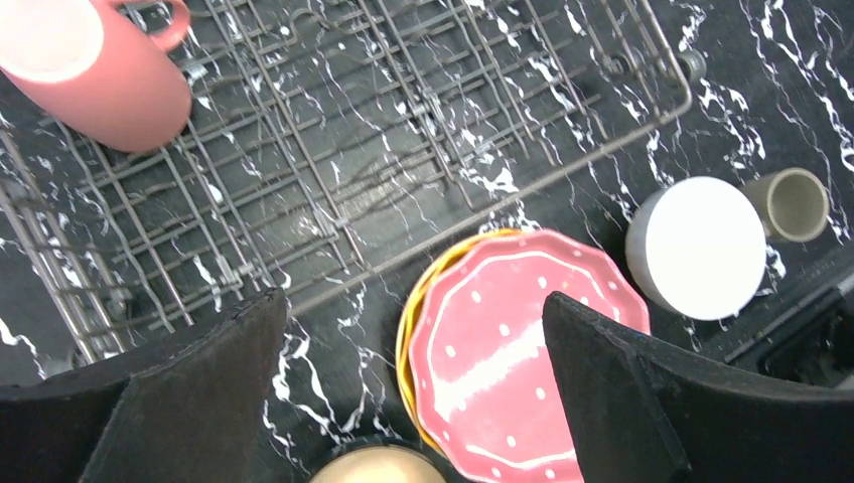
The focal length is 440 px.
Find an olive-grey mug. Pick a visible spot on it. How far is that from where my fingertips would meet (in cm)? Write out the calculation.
Where the fingertips would meet: pixel (412, 297), depth ≈ 14.9 cm
Olive-grey mug: pixel (796, 204), depth ≈ 41.6 cm
Ahead = object depth - fingertip depth = 41.6 - 14.9 = 26.7 cm
Right of the fingertips ≈ 36.7 cm
Down from the fingertips ≈ -5.7 cm
Total distance = √(ahead² + right² + down²) = √(26.7² + 36.7² + (-5.7)²) = 45.7 cm
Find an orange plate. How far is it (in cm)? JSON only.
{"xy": [408, 332], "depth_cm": 32.1}
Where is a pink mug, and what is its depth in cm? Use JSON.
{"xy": [96, 75], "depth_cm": 24.2}
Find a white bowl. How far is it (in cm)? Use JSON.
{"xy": [695, 247], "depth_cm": 35.7}
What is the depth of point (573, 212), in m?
0.409
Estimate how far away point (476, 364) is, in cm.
33.5
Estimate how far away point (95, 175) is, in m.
0.333
